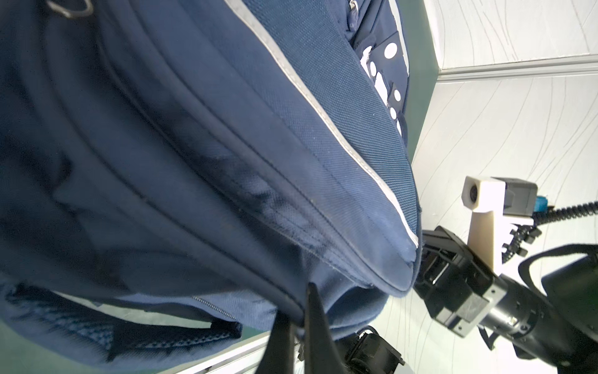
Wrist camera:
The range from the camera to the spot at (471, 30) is 56.0 cm.
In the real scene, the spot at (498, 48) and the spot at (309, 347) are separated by 84.9 cm, point to point.
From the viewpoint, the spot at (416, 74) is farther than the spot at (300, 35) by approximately 48.7 cm.
